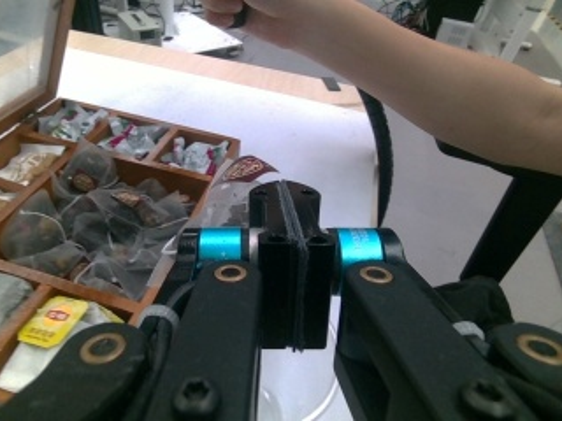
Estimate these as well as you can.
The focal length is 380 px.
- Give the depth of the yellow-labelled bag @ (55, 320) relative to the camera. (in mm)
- 202mm
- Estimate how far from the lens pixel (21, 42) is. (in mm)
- 276mm
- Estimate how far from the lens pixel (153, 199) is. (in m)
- 0.307m
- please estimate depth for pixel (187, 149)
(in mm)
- 346mm
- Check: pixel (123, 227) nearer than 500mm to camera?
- yep
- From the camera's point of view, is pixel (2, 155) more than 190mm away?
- yep
